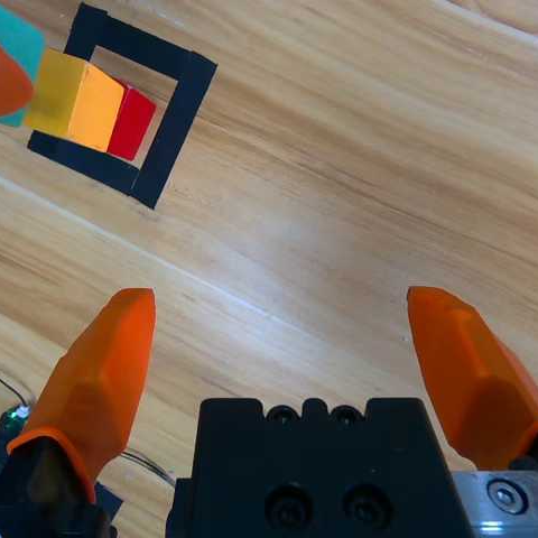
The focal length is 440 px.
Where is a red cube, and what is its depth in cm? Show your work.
Position in the image: (136, 112)
Edges: (126, 158), (137, 90)
Span in the image = sqrt((137 - 126)^2 + (158 - 90)^2) = 69 px
Physical span: about 4.3 cm
Distance = focal length * physical span / span in the image = 440 * 4.3 / 69 = 27.4 cm
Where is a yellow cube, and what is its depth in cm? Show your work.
Position in the image: (74, 107)
Edges: (63, 138), (88, 62)
Span in the image = sqrt((88 - 63)^2 + (138 - 62)^2) = 80 px
Physical span: about 3.8 cm
Distance = focal length * physical span / span in the image = 440 * 3.8 / 80 = 20.9 cm
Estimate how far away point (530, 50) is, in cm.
25.3
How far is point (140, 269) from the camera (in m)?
0.302
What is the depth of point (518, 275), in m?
0.268
